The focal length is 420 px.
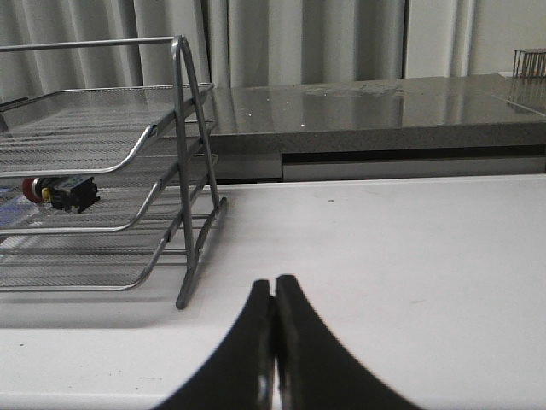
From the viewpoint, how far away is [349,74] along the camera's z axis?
1250 mm

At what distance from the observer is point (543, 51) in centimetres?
110.7

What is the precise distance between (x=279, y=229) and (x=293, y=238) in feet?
0.111

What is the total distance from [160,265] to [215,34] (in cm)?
89.2

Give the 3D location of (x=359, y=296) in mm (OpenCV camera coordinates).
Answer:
(95, 108, 446)

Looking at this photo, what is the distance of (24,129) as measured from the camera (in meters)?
0.582

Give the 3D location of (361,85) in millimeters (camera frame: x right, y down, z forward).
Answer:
(252, -302, 1166)

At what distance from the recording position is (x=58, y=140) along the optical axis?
530 millimetres

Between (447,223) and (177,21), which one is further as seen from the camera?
(177,21)

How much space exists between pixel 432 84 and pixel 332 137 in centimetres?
53.4

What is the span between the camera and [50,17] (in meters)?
1.272

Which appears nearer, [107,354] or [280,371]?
[280,371]

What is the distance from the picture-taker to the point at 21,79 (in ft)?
4.501

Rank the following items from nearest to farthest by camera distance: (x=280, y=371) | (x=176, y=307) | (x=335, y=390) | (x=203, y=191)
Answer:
(x=335, y=390) < (x=280, y=371) < (x=176, y=307) < (x=203, y=191)

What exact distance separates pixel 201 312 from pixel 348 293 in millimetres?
157

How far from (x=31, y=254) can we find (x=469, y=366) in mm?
530

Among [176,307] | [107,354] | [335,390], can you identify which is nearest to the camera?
[335,390]

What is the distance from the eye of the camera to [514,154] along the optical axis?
2.388 ft

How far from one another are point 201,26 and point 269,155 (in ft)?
2.200

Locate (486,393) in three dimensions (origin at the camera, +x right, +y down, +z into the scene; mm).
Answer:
(167, 153, 327)

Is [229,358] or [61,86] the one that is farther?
[61,86]

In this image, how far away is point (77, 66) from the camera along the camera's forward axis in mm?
1327

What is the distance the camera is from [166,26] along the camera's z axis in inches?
49.80
